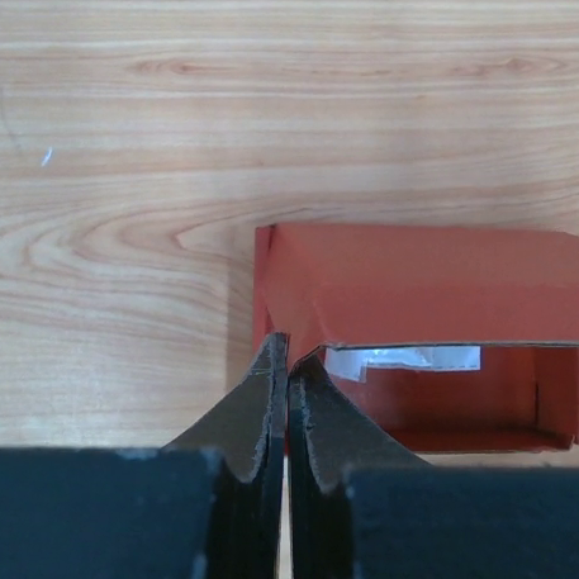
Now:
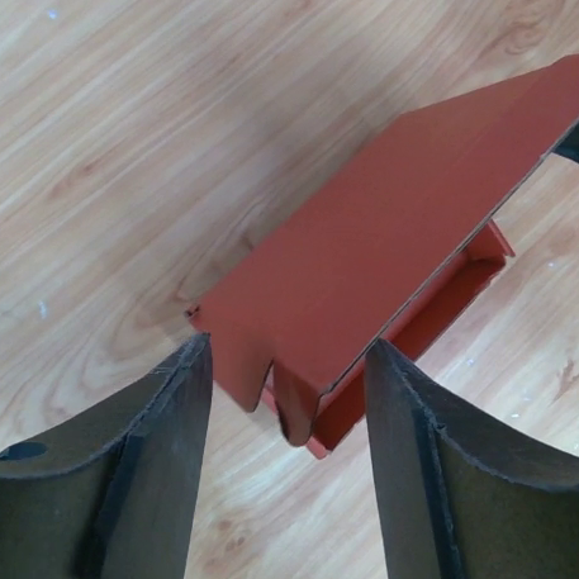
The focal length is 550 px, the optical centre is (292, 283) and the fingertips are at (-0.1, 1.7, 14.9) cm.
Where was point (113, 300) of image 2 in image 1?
[117, 196]
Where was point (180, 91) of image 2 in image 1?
[315, 64]
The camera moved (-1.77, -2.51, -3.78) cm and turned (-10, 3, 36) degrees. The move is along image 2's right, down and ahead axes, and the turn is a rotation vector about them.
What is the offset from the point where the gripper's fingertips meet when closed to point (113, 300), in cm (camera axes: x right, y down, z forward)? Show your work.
Match in image 1: (117, 196)
Lens distortion: small
Without the rotation = (117, 196) rotated by (10, -3, -36) degrees = (33, 234)
Parallax in x = 33 - 113 = -80 px
Pixels from centre = 33 - 292 = -259 px
Depth = (focal length * move right - pixels from centre * move ahead) / parallax = (550 * (-1.77) - (-259) * (-3.78)) / (-80) = (-973.5 - 979.02) / (-80) = -1952.52 / (-80) = 24.4 cm
Right of the camera = (x - centre x) * depth / focal length = (113 - 292) * 24.4 / 550 = -7.9 cm
Down from the camera = (y - centre y) * depth / focal length = (300 - 283) * 24.4 / 550 = 0.8 cm
From the fingertips = (right, down, depth) - fingertips = (-7.9, 0.8, 24.4) - (-0.1, 1.7, 14.9) = (-7.8, -0.9, 9.5) cm
Between the fingers? no
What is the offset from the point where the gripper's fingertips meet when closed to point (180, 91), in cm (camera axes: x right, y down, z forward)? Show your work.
Match in image 1: (315, 64)
Lens distortion: small
Without the rotation = (315, 64) rotated by (10, -3, -36) degrees = (112, -11)
Parallax in y = -11 - 91 = -102 px
Pixels from centre = -11 - 283 = -294 px
Depth = (focal length * move down - pixels from centre * move ahead) / parallax = (550 * (-2.51) - (-294) * (-3.78)) / (-102) = (-1380.5 - 1111.32) / (-102) = -2491.82 / (-102) = 24.4 cm
Right of the camera = (x - centre x) * depth / focal length = (180 - 292) * 24.4 / 550 = -5.0 cm
Down from the camera = (y - centre y) * depth / focal length = (91 - 283) * 24.4 / 550 = -8.5 cm
From the fingertips = (right, down, depth) - fingertips = (-5.0, -8.5, 24.4) - (-0.1, 1.7, 14.9) = (-4.9, -10.2, 9.5) cm
Between the fingers? no
